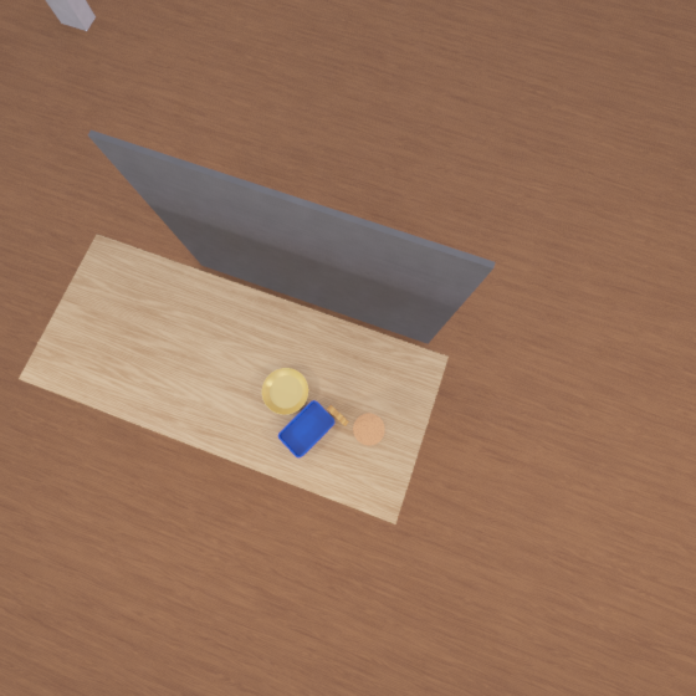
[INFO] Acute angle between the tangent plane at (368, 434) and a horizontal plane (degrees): 0
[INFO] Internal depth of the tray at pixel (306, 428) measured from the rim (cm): 2
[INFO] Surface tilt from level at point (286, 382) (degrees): 2
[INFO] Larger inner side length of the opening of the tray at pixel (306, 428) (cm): 14
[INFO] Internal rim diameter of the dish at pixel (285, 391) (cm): 14
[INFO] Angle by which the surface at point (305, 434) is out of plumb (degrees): 90
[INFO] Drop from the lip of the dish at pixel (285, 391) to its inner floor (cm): 2
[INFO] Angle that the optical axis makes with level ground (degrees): 78
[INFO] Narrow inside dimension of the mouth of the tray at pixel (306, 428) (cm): 8
